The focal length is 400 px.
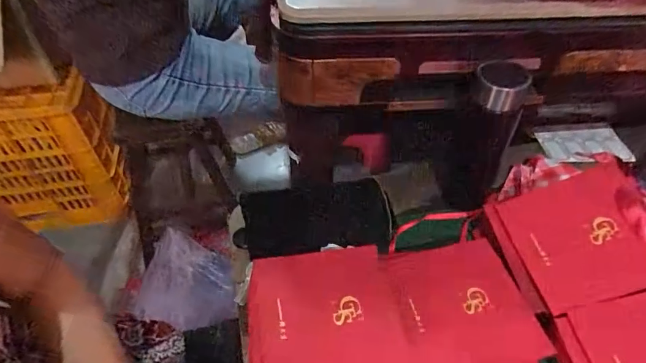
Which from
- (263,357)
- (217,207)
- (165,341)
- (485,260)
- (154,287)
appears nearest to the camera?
(263,357)

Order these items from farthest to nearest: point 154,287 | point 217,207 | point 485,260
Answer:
point 217,207 > point 154,287 > point 485,260

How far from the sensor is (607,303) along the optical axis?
0.411 meters

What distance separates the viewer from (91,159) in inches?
39.72

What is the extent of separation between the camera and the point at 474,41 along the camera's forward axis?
447 mm

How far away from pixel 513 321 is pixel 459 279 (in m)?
0.068

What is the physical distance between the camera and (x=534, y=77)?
498 millimetres

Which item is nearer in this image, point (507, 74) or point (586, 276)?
point (586, 276)

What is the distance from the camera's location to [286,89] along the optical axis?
21.79 inches

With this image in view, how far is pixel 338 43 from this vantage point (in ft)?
1.450

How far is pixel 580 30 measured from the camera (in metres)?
0.447

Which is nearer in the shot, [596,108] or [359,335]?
[359,335]

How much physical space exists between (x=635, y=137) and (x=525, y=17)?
473 millimetres

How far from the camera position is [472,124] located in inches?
22.87

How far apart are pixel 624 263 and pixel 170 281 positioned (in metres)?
0.797

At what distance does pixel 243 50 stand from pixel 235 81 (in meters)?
0.067

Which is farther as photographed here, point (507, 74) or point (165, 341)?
point (165, 341)

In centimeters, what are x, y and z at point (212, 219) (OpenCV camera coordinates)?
(-27.0, 9.2, 99.2)

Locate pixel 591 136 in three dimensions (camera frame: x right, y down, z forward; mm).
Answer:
(446, -75, 673)

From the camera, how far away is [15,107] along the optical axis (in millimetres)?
877

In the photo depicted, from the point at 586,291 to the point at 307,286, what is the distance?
29.2 centimetres

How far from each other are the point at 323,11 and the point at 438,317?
354 mm

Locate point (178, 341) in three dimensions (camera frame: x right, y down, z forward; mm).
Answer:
(-189, 209, 529)
